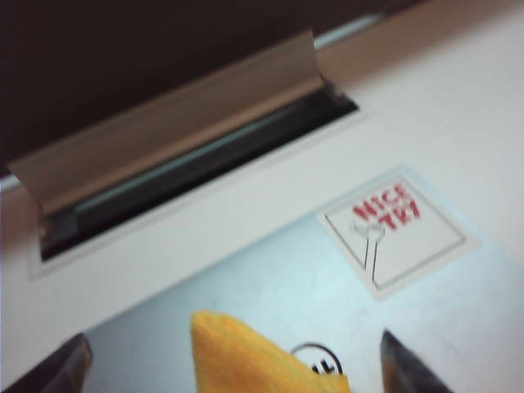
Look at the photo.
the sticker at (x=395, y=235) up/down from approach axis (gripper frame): 9 centimeters down
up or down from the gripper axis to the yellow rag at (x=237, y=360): down
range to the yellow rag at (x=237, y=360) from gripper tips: 11 centimeters
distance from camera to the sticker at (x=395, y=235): 29 centimeters
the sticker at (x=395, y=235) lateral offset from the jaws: 11 centimeters to the right
